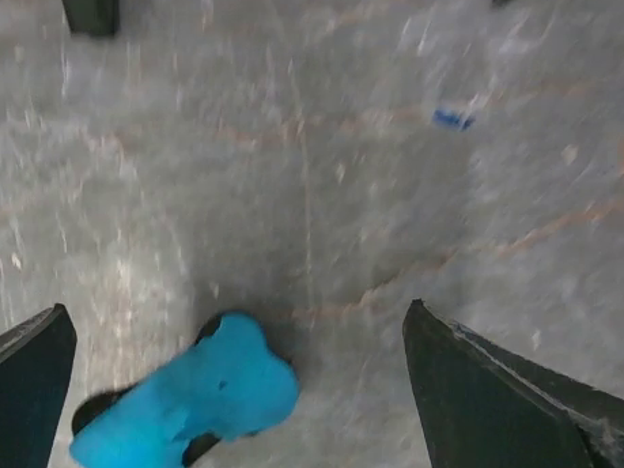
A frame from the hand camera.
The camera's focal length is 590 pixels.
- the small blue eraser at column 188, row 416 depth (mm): 171
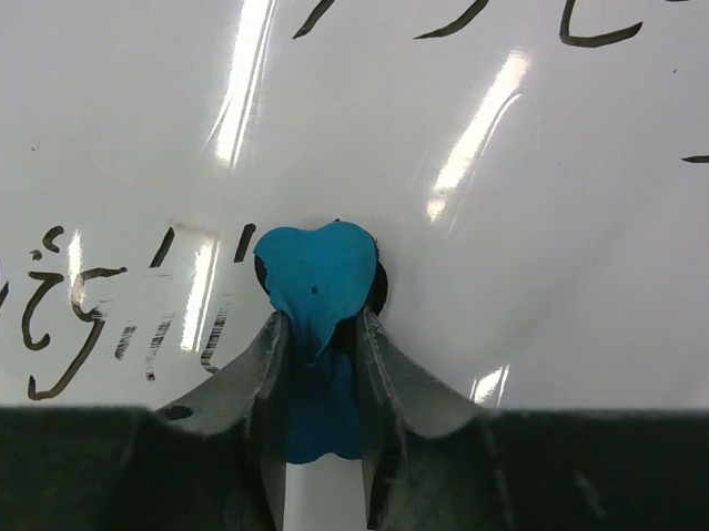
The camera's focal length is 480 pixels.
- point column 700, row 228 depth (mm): 141
